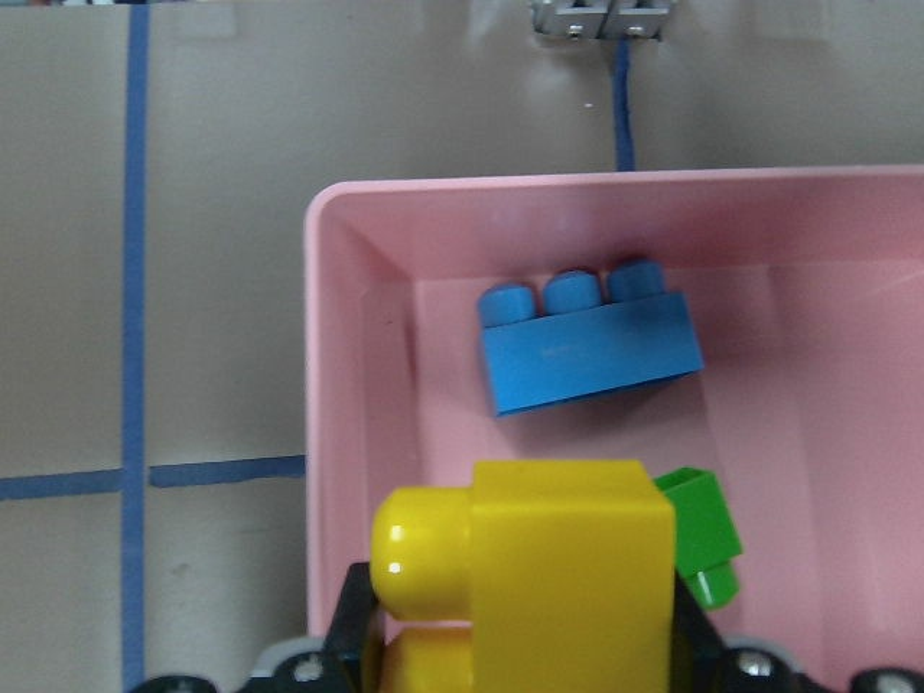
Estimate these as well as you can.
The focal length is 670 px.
1. Right or left: which way to slide the gripper toward the block at (x=592, y=345)?
right
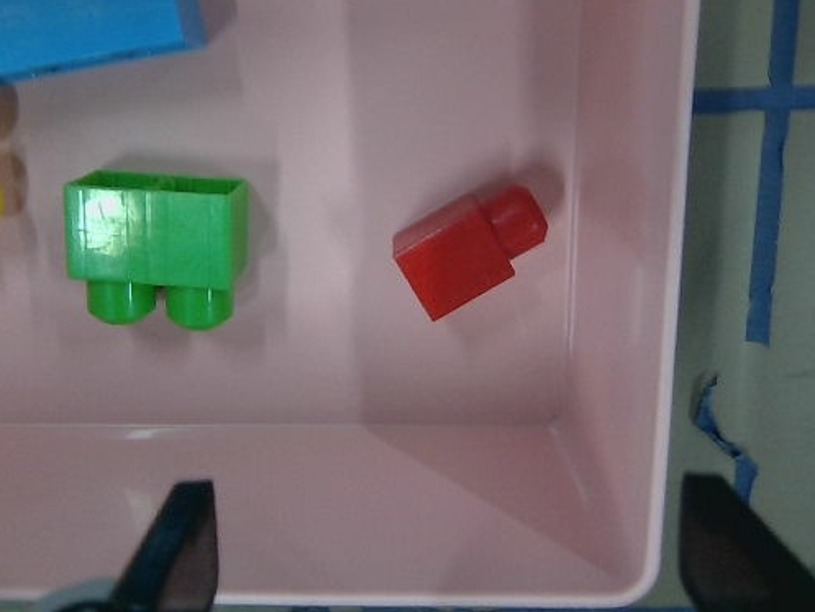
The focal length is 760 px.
2. Right or left: which way to slide the gripper toward the block at (x=50, y=4)?
left
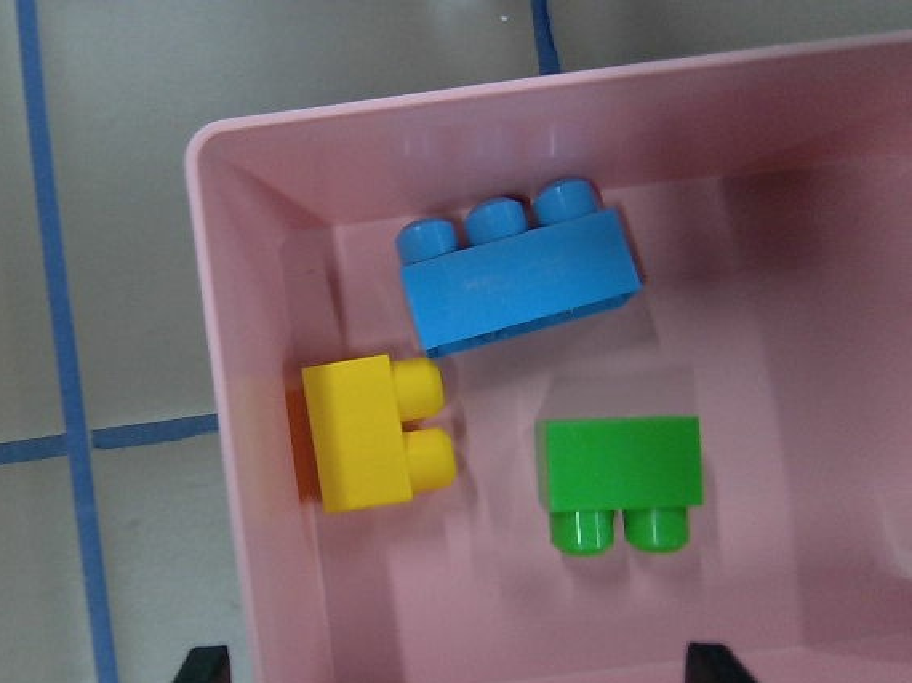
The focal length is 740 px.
3. Right or left: which way to slide the gripper toward the block at (x=373, y=464)?
left
